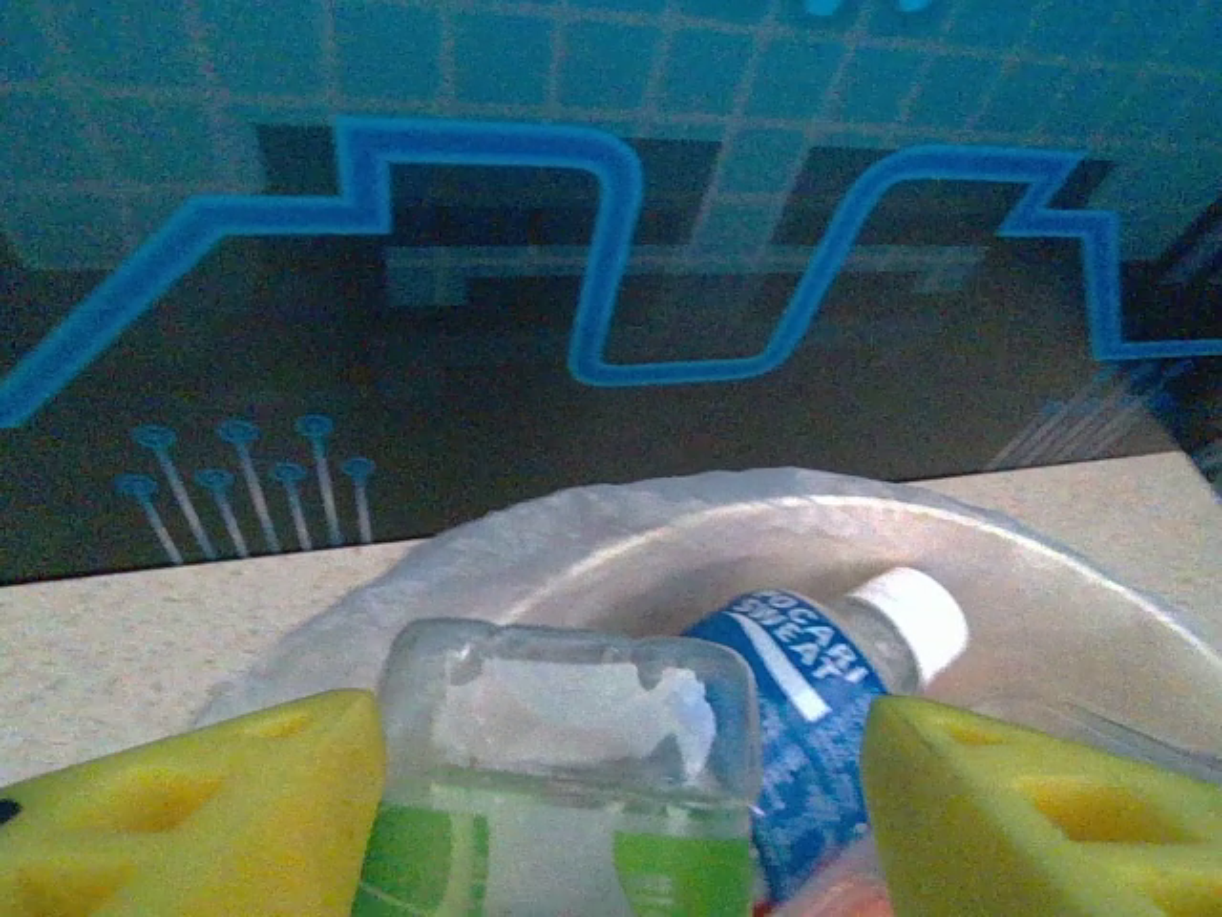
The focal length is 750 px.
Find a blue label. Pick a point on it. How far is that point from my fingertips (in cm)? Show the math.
Where the fingertips would meet: at (621, 730), depth ≈ 9.3 cm
Blue label: at (816, 682), depth ≈ 16.6 cm
Forward = object depth - fingertip depth = 16.6 - 9.3 = 7.3 cm
Right of the fingertips ≈ 4.5 cm
Down from the fingertips ≈ 1.6 cm
Total distance = sqrt(forward^2 + right^2 + down^2) = sqrt(7.3^2 + 4.5^2 + 1.6^2) = 8.7 cm
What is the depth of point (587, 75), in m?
0.26
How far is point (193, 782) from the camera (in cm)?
7.0
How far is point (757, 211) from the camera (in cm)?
33.4
